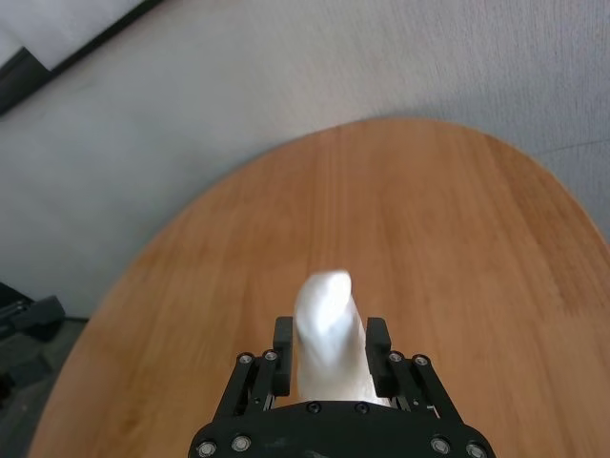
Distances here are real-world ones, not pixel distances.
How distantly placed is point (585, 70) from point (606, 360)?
0.32 meters

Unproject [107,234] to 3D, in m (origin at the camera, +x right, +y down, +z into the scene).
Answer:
(-0.561, 0.009, 1.061)

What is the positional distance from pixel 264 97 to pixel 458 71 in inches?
10.15

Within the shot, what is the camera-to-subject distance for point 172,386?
0.37 m

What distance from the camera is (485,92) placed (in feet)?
1.43

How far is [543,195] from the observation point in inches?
11.63

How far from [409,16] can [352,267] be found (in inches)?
10.84

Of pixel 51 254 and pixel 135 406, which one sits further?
pixel 51 254

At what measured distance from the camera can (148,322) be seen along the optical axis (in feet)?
1.50

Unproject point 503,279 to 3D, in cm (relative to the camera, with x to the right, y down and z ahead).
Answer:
(14.3, 3.4, 26.9)

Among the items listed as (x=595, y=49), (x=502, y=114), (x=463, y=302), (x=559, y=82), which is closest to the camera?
(x=463, y=302)

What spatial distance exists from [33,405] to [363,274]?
2098 millimetres

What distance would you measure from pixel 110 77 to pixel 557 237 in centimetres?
63.5

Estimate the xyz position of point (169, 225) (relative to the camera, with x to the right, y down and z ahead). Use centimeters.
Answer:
(-21.8, -0.9, 60.3)

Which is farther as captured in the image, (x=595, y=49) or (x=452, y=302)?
(x=595, y=49)

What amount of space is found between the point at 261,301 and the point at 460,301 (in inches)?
7.58

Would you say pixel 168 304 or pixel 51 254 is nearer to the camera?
pixel 168 304

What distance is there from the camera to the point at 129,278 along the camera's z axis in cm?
55.6

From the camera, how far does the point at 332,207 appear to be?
1.388 ft

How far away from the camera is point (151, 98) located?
1.964 feet

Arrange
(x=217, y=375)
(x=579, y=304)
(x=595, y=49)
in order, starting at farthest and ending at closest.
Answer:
1. (x=595, y=49)
2. (x=217, y=375)
3. (x=579, y=304)

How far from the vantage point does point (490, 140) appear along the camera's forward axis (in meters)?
0.36

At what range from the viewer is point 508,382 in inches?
8.88
